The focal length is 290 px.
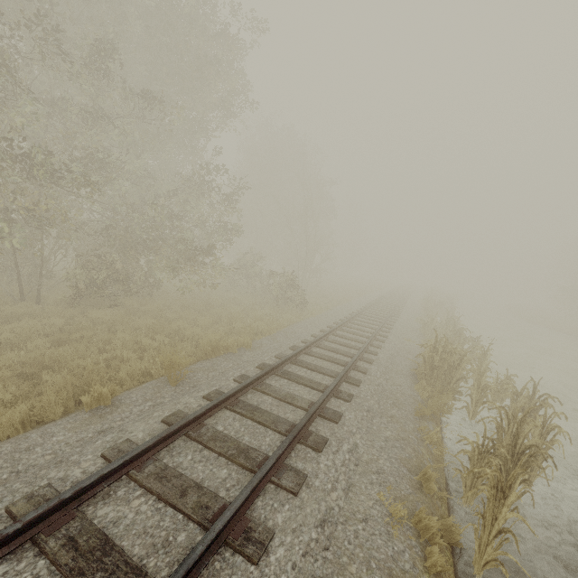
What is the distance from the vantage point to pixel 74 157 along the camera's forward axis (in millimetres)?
10547

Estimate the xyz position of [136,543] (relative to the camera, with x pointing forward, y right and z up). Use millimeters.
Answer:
(2939, -1548, -2586)

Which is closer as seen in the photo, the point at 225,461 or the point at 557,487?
the point at 225,461

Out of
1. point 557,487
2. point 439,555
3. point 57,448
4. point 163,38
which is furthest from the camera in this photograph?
point 163,38

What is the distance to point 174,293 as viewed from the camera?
15.9 m

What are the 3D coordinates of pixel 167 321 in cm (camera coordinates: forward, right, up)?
(1128, -474, -129)

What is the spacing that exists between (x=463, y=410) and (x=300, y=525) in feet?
25.2

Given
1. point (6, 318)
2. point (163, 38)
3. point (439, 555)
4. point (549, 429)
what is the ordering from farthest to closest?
1. point (163, 38)
2. point (6, 318)
3. point (549, 429)
4. point (439, 555)

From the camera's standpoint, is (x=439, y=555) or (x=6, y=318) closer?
(x=439, y=555)

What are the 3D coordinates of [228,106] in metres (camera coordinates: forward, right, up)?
(13.79, -2.87, 8.73)

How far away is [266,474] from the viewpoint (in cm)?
396

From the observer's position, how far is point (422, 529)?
3.90 metres

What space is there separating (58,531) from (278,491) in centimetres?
237

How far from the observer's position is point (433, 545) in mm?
3836

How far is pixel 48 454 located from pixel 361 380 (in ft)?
21.1

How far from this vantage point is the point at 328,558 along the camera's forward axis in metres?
3.25

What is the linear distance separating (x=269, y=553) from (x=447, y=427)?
652 centimetres

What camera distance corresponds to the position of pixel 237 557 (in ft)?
9.68

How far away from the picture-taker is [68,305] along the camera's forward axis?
36.3 feet

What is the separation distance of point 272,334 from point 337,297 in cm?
1422

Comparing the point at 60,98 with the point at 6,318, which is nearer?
the point at 6,318

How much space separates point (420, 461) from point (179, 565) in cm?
446

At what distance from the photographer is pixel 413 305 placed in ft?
87.8
